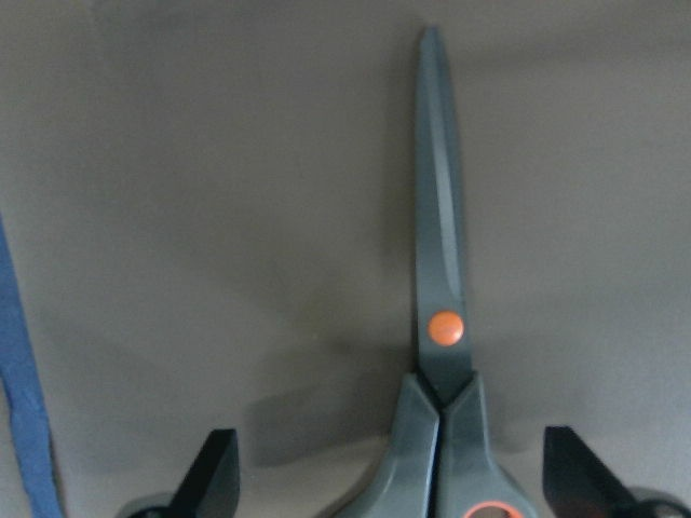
The surface at (x=641, y=95) sits 6 inches from the camera.
Straight-line distance, the surface at (x=641, y=95) to the surface at (x=179, y=130): 5 inches.
Seen from the camera, the surface at (x=465, y=45) lies at a depth of 5 inches.
The surface at (x=10, y=337) appears at a camera distance of 5 inches.
Along the camera's viewing axis, the surface at (x=138, y=401) is 6 inches out.
The range from the camera to the surface at (x=179, y=130) is 5 inches.
